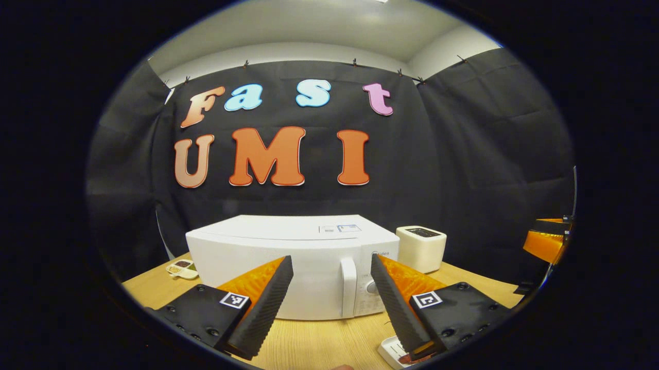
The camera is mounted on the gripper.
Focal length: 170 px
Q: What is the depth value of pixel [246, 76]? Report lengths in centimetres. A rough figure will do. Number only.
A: 73
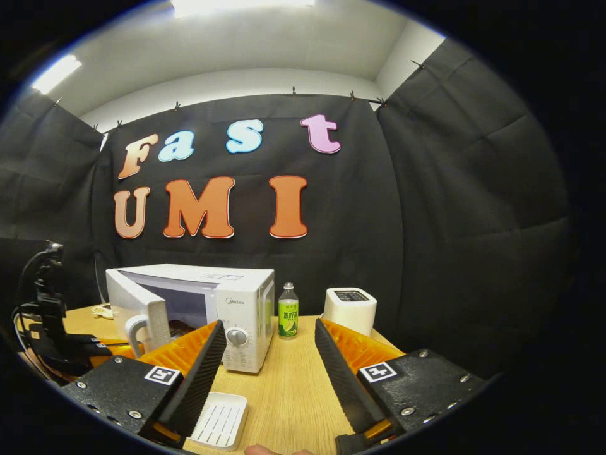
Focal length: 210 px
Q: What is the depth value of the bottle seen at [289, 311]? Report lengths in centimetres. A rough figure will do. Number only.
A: 54
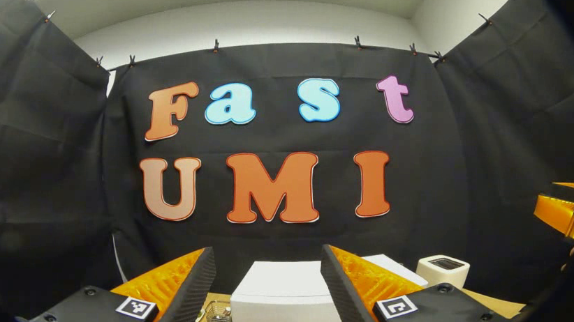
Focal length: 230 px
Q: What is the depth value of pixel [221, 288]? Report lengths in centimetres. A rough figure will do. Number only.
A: 79
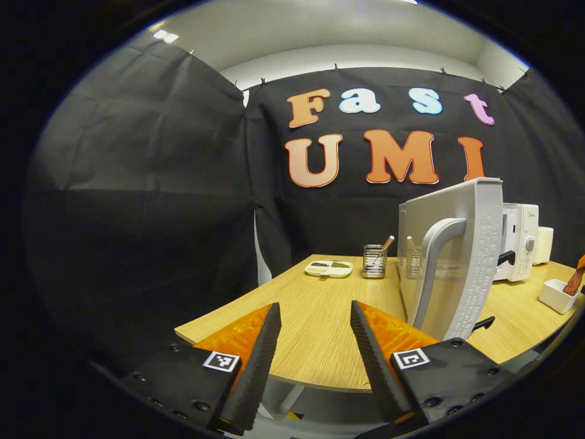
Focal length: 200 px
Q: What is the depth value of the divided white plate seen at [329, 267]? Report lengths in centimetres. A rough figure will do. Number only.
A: 65
